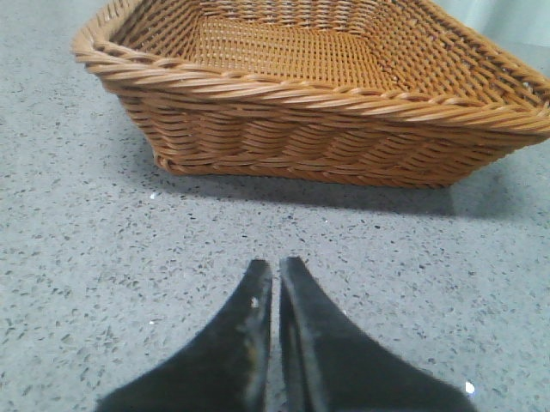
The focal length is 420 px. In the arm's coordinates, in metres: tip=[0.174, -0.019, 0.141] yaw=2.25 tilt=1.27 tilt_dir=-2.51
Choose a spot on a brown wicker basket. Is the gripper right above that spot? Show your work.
Brown wicker basket: pixel (359, 92)
Going straight down, the gripper lands at: (250, 384)
Offset right in the picture ~ 0.033 m
Offset up in the picture ~ 0.101 m
Picture right, in the arm's axes = (cos(yaw), sin(yaw)) = (cos(2.25), sin(2.25)) = (-0.628, 0.778)
Picture up, in the arm's axes = (-sin(yaw), cos(yaw)) = (-0.778, -0.628)
Move = offset right * picture right + offset up * picture up = 0.033 * (-0.628, 0.778) + 0.101 * (-0.778, -0.628) = (-0.099, -0.038) m
Goal = tip + move = (0.174, -0.019) + (-0.099, -0.038) = (0.075, -0.057) m
Length of the move = sqrt((-0.099)**2 + (-0.038)**2) = 0.106 m
Lined up (within 0.02 m)? 0.106 >= 0.02, so no
